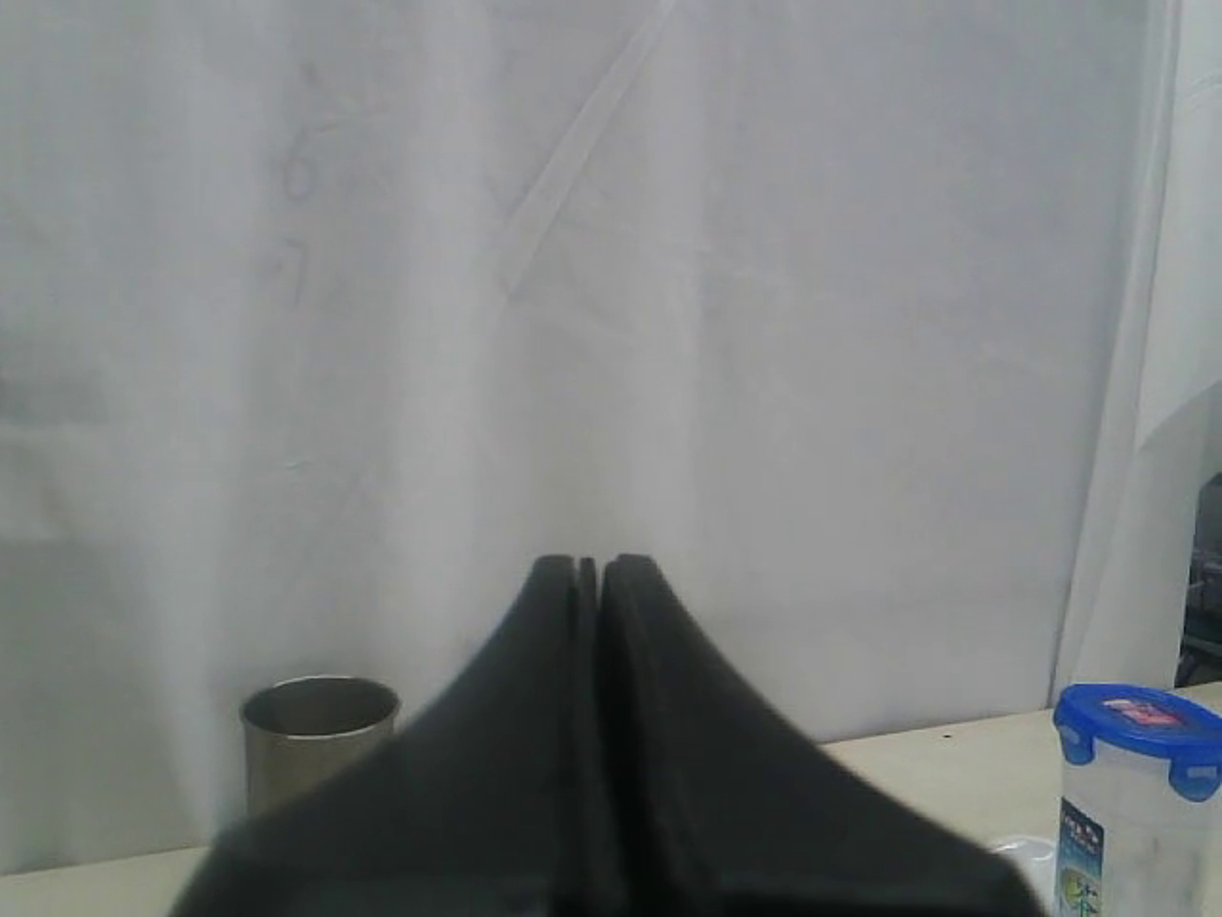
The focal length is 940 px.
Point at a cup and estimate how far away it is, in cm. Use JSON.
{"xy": [302, 715], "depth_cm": 58.1}
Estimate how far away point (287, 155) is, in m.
0.630
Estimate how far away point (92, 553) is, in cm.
61.5
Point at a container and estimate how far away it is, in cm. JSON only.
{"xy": [1138, 746], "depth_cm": 49.1}
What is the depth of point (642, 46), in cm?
71.2
